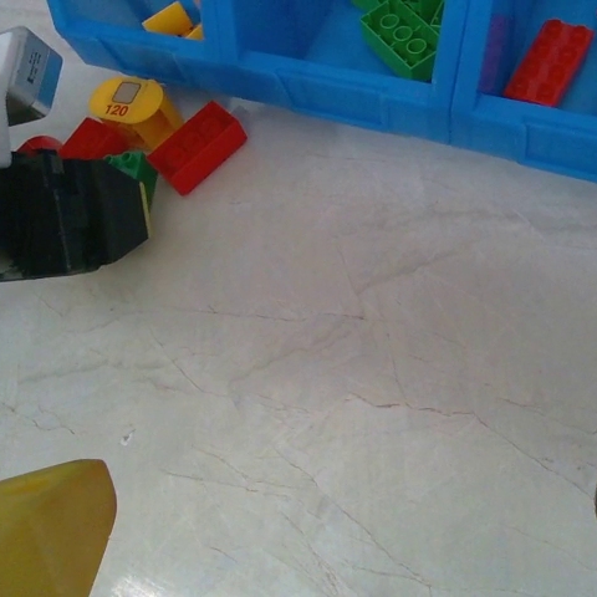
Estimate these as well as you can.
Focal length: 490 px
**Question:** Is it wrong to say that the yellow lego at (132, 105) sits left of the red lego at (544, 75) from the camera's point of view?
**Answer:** no

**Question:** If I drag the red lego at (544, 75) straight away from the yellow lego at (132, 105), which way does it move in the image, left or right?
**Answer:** right

